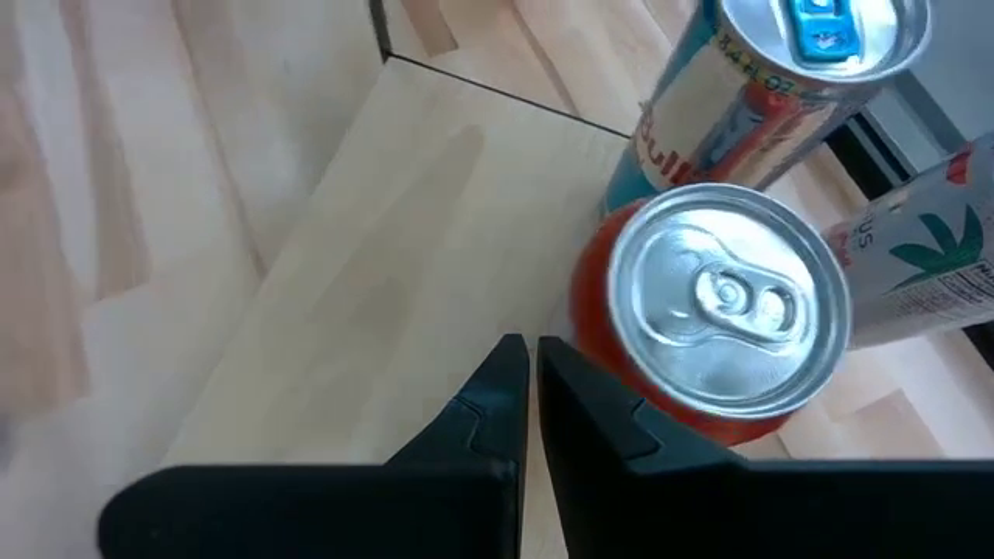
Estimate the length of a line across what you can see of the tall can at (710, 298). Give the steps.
Real span: about 5.9 cm
Edges: (603, 224), (826, 379)
Span in pixels = sqrt((826 - 603)^2 + (379 - 224)^2) = 272 px
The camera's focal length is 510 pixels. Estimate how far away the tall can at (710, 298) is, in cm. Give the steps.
Depth = focal length * real span / span in pixels = 510 * 5.9 / 272 = 11.1 cm
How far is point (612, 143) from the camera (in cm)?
26.4
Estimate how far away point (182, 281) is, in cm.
28.4
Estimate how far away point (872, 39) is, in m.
0.12
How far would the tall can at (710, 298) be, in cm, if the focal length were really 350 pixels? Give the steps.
Depth = focal length * real span / span in pixels = 350 * 5.9 / 272 = 7.6 cm
